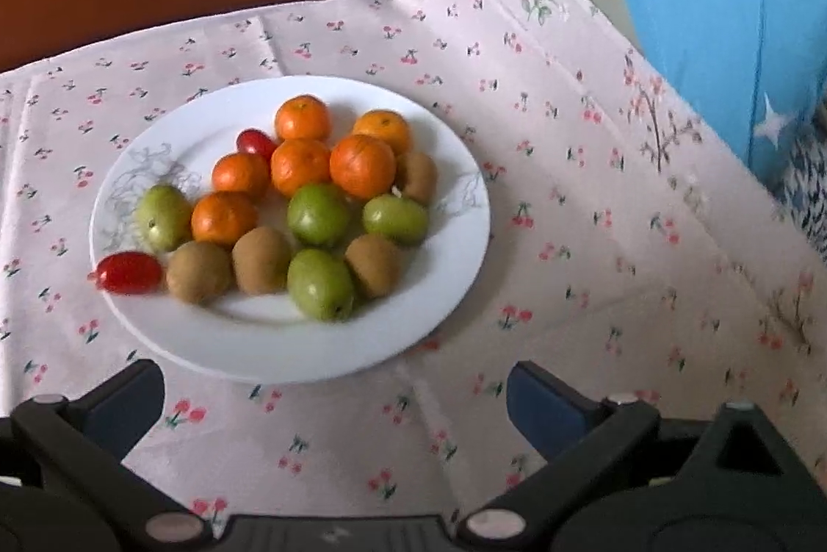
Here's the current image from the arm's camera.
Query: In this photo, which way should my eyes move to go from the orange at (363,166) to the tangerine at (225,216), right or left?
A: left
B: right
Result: A: left
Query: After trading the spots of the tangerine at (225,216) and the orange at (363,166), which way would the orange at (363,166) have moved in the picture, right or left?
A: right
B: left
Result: B: left
